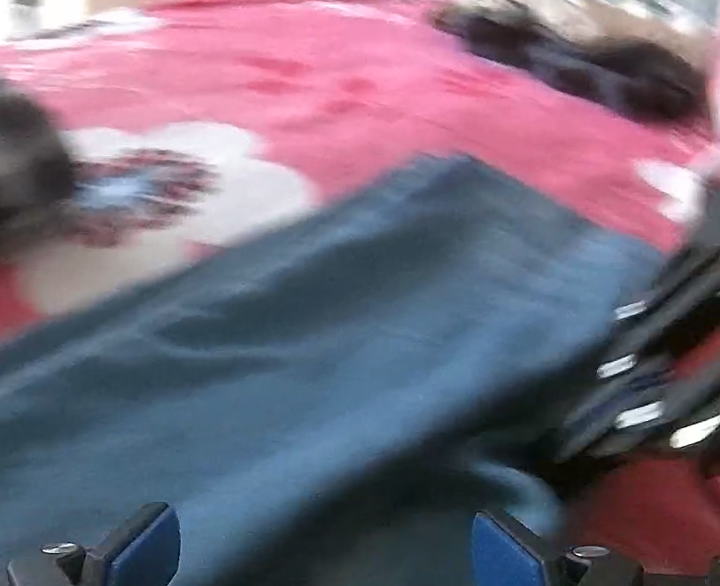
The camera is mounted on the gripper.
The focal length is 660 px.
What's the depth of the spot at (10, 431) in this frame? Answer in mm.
202mm
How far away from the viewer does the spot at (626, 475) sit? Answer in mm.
245mm
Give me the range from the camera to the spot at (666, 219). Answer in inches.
17.4in
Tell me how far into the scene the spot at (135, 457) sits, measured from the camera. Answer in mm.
215mm
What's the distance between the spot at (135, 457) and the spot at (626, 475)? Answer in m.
0.189m
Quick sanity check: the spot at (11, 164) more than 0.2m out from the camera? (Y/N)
Y
